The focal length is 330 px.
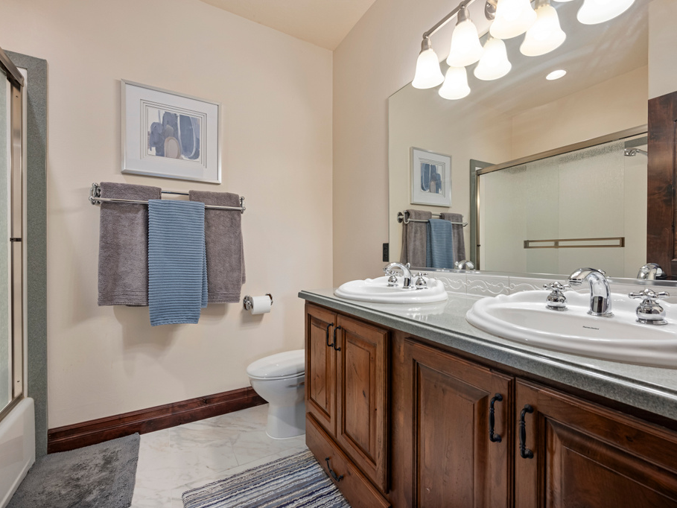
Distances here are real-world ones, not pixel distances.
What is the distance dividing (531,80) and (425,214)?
2.30 feet

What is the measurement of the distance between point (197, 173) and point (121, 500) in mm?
1614

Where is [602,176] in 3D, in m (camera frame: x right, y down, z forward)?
(0.82, -0.24, 1.01)

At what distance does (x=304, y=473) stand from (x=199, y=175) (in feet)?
5.56

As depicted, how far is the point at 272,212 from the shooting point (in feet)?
7.47

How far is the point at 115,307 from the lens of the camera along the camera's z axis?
185cm

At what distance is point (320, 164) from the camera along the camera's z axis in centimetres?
247

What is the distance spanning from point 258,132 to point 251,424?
5.98 feet

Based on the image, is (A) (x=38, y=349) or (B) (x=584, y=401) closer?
(B) (x=584, y=401)

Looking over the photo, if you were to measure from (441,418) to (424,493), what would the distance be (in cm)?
24

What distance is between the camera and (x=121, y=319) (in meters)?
1.86

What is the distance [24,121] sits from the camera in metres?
1.64

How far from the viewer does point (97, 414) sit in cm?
182

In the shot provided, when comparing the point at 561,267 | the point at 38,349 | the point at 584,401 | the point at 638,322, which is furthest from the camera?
the point at 38,349

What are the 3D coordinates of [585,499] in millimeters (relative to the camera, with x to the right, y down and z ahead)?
(421, 417, 554)

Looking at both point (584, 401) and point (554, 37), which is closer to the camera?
point (584, 401)

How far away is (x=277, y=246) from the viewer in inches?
90.6

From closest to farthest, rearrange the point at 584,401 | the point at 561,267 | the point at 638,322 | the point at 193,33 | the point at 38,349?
the point at 584,401 → the point at 638,322 → the point at 561,267 → the point at 38,349 → the point at 193,33

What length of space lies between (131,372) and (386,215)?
168cm

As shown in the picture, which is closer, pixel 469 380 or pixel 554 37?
pixel 469 380

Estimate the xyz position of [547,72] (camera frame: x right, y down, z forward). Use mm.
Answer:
(744, -644, 1162)

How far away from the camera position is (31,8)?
5.54ft

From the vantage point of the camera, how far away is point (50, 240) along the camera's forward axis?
1.73 metres
